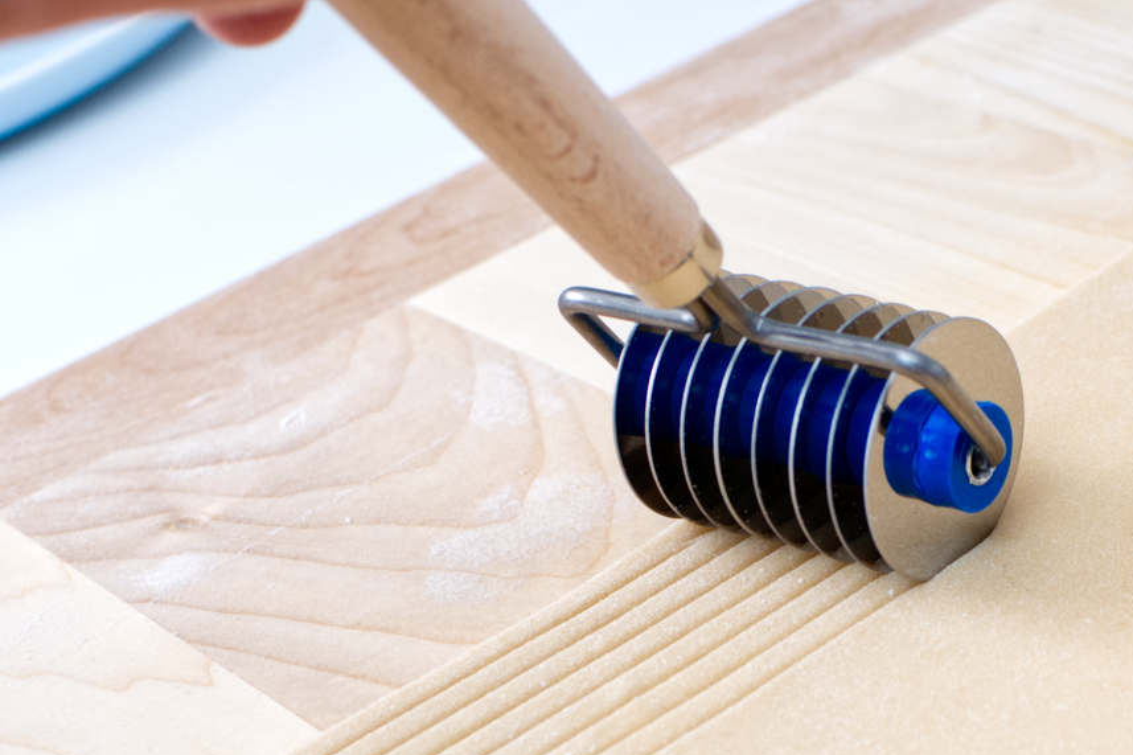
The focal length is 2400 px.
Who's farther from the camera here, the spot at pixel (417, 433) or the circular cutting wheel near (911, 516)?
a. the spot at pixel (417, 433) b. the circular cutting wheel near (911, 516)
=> a
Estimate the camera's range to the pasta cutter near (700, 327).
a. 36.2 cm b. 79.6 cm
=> a
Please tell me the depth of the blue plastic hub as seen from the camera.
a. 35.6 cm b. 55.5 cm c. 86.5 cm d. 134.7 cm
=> a
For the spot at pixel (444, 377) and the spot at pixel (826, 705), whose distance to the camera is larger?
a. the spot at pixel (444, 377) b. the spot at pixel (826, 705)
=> a
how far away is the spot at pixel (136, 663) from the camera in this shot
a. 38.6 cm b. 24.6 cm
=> a
